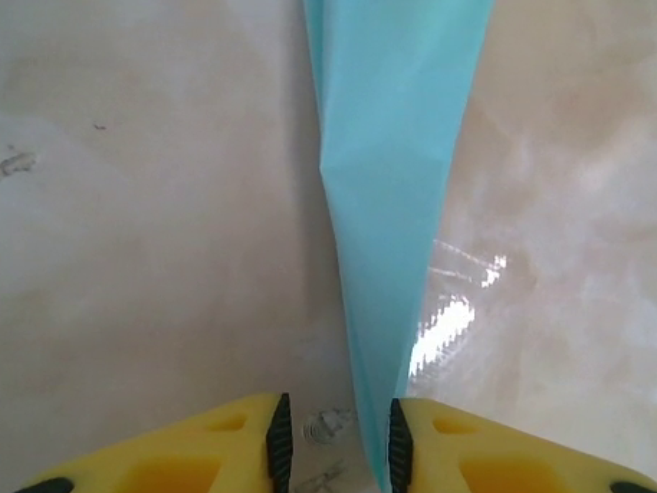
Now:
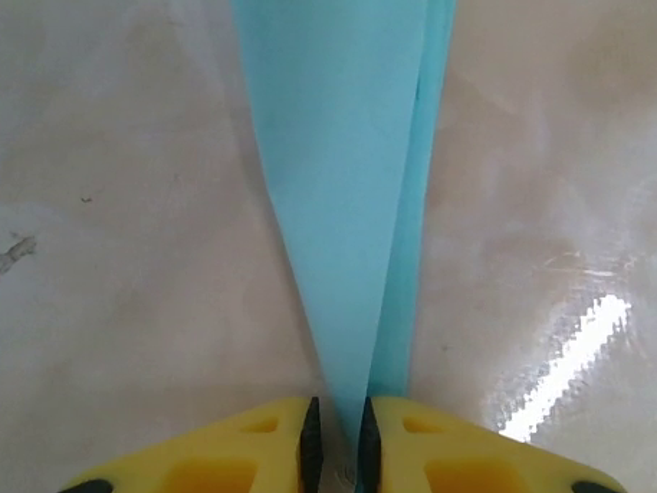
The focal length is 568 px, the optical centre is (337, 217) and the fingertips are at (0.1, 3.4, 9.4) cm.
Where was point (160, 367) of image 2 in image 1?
[148, 311]
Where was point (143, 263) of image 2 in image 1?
[148, 204]
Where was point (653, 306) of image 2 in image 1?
[579, 318]
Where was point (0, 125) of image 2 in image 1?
[15, 27]
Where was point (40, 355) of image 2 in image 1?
[18, 278]
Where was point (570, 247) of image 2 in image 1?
[528, 259]
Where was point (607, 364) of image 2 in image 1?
[537, 361]
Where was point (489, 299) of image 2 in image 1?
[458, 292]
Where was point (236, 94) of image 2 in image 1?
[272, 57]
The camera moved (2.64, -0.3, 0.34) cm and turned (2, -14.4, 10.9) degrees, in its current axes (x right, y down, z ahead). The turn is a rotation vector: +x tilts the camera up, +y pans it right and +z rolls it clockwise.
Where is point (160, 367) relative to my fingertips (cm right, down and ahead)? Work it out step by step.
In image 1: (148, 311)
Lens distortion: small
With the camera's turn undone = (148, 311) rotated by (-2, 14.4, -10.9) degrees = (318, 346)
Disparity in x = 318 - 160 = 158 px
Pixels from centre = 318 - 337 = -19 px
Depth = (focal length * move right - pixels from centre * move ahead) / disparity = (568 * 2.64 - (-19) * 0.34) / 158 = (1499.52 - (-6.46)) / 158 = 1505.98 / 158 = 9.5 cm
Right of the camera = (x - centre x) * depth / focal length = (160 - 337) * 9.5 / 568 = -3.0 cm
Down from the camera = (y - centre y) * depth / focal length = (367 - 217) * 9.5 / 568 = 2.5 cm
Offset = (right, down, depth) - fingertips = (-3.0, 2.5, 9.5) - (0.1, 3.4, 9.4) = (-3.1, -0.9, 0.1) cm
Would the fingertips close on that exact spot? maybe
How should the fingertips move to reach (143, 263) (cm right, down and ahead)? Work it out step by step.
In image 1: (148, 204)
Lens distortion: small
With the camera's turn undone = (148, 204) rotated by (-2, 14.4, -10.9) degrees = (299, 245)
Disparity in x = 299 - 143 = 156 px
Pixels from centre = 299 - 337 = -38 px
Depth = (focal length * move right - pixels from centre * move ahead) / disparity = (568 * 2.64 - (-38) * 0.34) / 156 = (1499.52 - (-12.92)) / 156 = 1512.44 / 156 = 9.7 cm
Right of the camera = (x - centre x) * depth / focal length = (143 - 337) * 9.7 / 568 = -3.3 cm
Down from the camera = (y - centre y) * depth / focal length = (263 - 217) * 9.7 / 568 = 0.8 cm
Offset = (right, down, depth) - fingertips = (-3.3, 0.8, 9.7) - (0.1, 3.4, 9.4) = (-3.4, -2.6, 0.3) cm
Would the fingertips close on that exact spot? no
